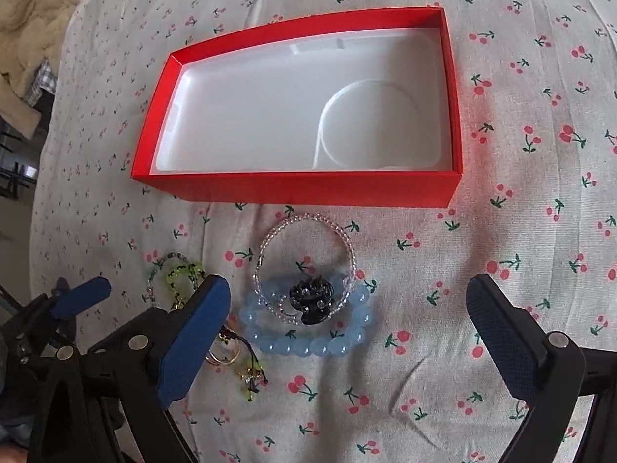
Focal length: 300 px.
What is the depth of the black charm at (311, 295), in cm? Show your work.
True span ≈ 2.3 cm
Edge pixels: (302, 280), (326, 318)
Apparent span = √((326 - 302)² + (318 - 280)²) = 45 px
Depth = focal length × true span / apparent span = 300 × 2.3 / 45 = 15.3 cm
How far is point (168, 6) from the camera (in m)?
0.27
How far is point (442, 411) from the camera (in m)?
0.12
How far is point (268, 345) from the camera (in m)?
0.16
